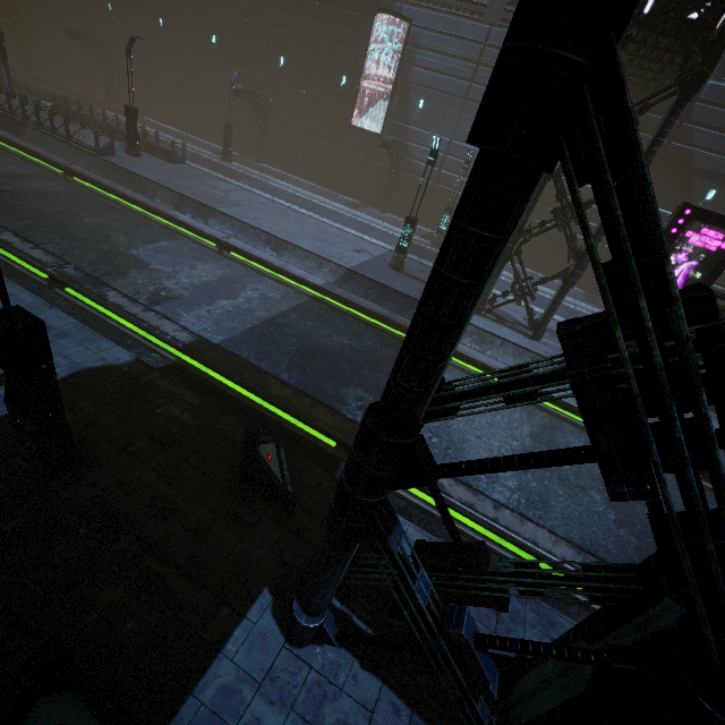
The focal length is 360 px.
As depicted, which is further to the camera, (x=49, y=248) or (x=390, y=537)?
(x=49, y=248)

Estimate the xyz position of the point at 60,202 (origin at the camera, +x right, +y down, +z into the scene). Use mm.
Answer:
(-13227, -7023, 15883)

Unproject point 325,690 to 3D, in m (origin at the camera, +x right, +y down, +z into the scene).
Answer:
(-0.42, 3.77, 4.17)

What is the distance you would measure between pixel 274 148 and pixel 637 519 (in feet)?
111

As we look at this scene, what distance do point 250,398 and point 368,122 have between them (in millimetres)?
25734

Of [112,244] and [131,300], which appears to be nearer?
[131,300]

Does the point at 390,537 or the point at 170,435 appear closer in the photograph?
the point at 390,537

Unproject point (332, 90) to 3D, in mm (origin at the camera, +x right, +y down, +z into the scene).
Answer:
(-2229, -20233, 26922)

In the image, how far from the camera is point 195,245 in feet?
52.8

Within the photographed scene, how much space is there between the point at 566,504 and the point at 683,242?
10257mm

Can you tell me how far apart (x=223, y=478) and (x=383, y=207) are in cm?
2622

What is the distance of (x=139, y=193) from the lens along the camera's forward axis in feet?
60.8

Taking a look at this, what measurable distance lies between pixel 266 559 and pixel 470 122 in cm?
2808

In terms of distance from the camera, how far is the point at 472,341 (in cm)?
1453

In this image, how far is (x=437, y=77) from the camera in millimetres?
23766

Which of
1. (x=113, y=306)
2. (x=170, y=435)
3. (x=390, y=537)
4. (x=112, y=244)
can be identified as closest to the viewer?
(x=390, y=537)

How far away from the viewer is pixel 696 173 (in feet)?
67.9

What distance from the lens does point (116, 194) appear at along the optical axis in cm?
1748

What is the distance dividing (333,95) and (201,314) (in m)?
24.1

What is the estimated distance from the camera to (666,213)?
2175 centimetres

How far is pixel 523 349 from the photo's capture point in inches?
557

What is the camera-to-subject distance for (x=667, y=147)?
2062cm

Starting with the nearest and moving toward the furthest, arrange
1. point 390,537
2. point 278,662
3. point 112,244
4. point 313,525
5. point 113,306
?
point 390,537, point 278,662, point 313,525, point 113,306, point 112,244
